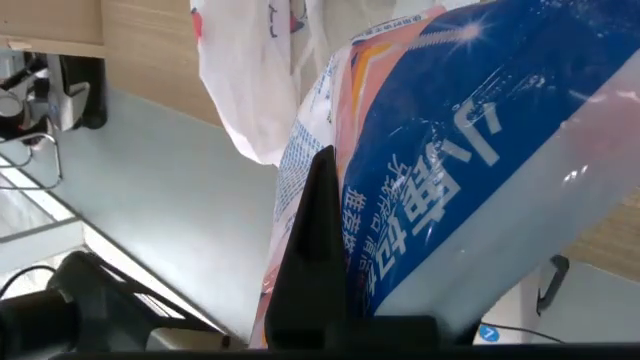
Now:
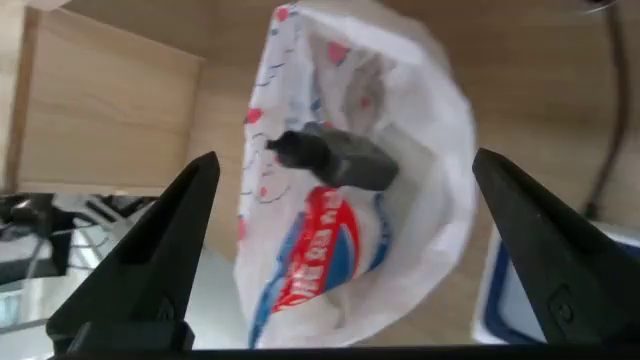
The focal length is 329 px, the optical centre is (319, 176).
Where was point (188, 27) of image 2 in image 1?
out of view
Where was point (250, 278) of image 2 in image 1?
[223, 87]
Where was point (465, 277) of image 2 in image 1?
hidden
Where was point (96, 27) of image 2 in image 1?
out of view
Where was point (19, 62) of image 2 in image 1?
out of view
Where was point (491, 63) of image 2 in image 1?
out of view
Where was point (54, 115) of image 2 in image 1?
out of view
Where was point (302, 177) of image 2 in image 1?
out of view
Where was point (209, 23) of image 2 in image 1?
out of view
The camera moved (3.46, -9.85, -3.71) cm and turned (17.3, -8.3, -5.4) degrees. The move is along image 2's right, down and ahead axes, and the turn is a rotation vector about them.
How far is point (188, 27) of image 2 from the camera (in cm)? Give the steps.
Same point in image 1: out of view, so can't triangulate
Depth ≈ 57.0 cm
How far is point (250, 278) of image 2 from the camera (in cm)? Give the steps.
Same point in image 1: (223, 87)
Lens distortion: small
Corrected for the turn = (223, 87) rotated by (-17.3, 8.3, 5.4) degrees = (279, 184)
Disparity in y = 184 - 278 = -94 px
Pixels from centre = 184 - 176 = 8 px
Depth = (focal length × move down - pixels from centre × move ahead) / disparity = (329 × (-9.85) - 8 × (-3.71)) / (-94) = (-3240.65 - (-29.68)) / (-94) = -3210.97 / (-94) = 34.2 cm
